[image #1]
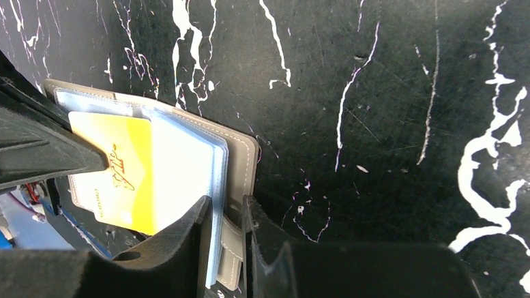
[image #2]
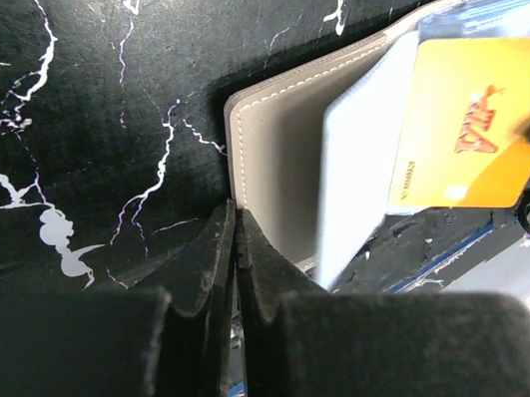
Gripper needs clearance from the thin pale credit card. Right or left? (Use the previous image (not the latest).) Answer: right
